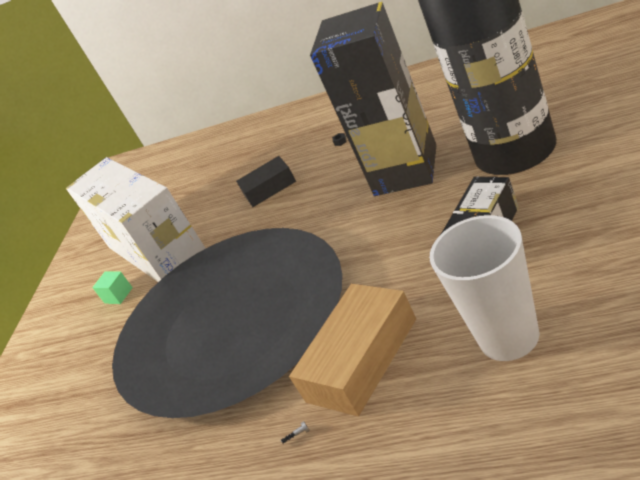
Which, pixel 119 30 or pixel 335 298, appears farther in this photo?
pixel 119 30

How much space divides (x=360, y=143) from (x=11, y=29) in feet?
15.77

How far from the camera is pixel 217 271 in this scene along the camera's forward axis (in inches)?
35.75

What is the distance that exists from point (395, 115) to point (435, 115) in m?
0.17

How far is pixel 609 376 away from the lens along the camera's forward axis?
0.62 m

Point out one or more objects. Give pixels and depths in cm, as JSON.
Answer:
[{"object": "cup", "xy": [491, 293], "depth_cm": 60.9}]

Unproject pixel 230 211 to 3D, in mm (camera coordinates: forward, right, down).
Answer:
(1009, -109, -35)

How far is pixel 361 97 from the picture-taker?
83.0 centimetres

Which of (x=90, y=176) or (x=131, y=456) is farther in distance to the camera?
(x=90, y=176)

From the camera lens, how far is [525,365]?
655mm

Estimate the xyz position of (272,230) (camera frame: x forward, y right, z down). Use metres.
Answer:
(0.910, -0.052, -0.010)

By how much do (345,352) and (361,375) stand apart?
0.02 m

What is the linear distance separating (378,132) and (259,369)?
0.28 meters

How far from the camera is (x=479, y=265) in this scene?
0.67m

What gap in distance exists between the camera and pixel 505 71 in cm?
77.5

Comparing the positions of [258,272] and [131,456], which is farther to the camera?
[258,272]

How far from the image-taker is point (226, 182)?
42.01 inches

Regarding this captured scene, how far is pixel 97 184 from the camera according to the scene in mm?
973
